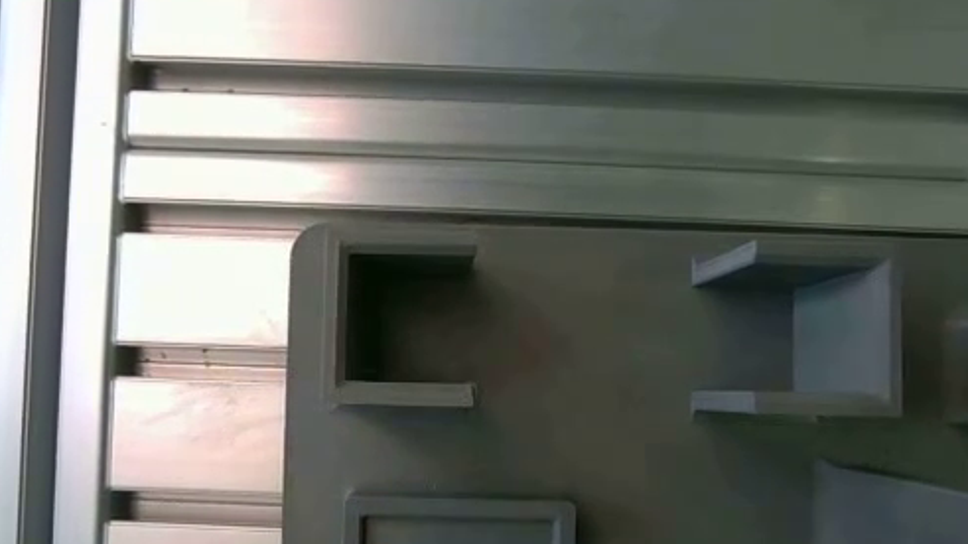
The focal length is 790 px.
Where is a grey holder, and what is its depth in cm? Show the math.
Location: (846, 290)
Opposite edges: (796, 243), (796, 416)
Apparent size = 416 - 243 = 173 px
Real size ≈ 3.8 cm
Distance from the camera = focal length × real size / apparent size = 790 × 3.8 / 173 = 17.4 cm
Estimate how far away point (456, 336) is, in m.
0.209
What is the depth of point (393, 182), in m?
0.218
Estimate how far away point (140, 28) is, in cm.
21.9
